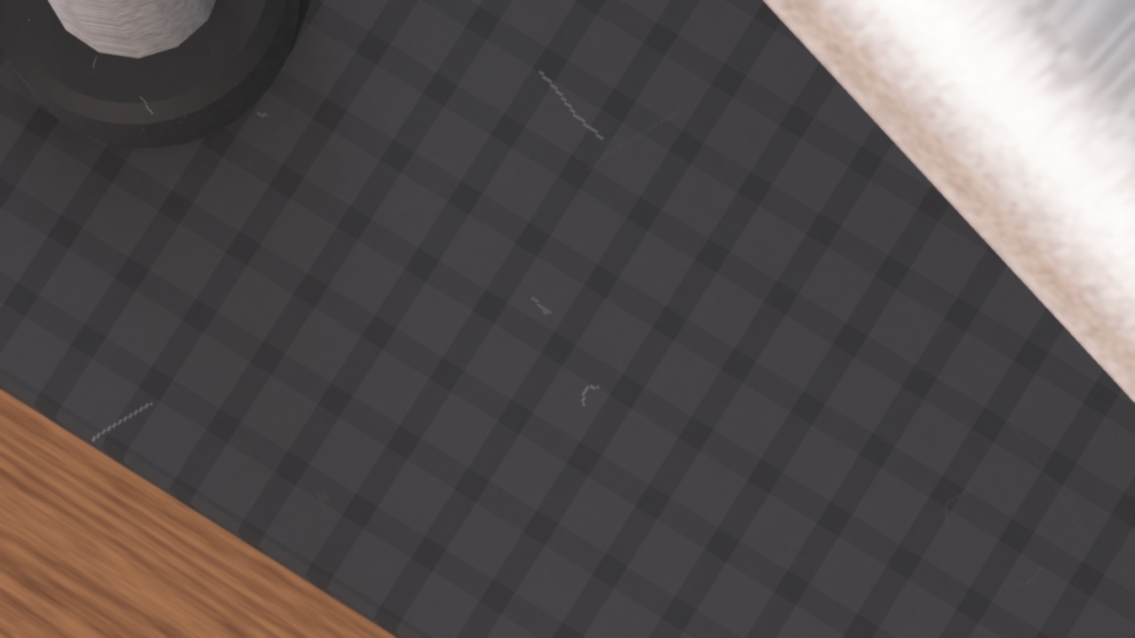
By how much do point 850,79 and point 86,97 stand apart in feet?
1.785

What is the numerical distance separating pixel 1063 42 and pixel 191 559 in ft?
3.927

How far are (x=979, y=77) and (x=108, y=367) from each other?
0.581 meters

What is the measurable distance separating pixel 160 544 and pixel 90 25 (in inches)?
26.94

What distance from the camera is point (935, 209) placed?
3.280 ft

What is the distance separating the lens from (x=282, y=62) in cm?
100.2

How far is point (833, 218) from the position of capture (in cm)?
100.0

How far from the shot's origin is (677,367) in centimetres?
99.5

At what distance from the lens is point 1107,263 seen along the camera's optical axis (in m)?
0.449

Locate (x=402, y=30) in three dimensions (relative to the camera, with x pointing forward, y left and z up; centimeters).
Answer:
(100.9, 3.9, 6.7)

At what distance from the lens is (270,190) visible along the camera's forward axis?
39.53 inches

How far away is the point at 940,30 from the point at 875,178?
0.567 meters

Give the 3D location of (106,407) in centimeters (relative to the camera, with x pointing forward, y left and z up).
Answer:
(99.7, 10.6, -2.0)

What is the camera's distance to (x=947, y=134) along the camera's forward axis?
1.457 ft

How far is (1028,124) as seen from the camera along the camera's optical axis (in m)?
0.440

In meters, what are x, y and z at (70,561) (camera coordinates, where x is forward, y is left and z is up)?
(1.613, 0.185, -0.090)

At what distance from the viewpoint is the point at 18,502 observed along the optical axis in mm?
1617

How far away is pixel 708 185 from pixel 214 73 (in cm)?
11.8
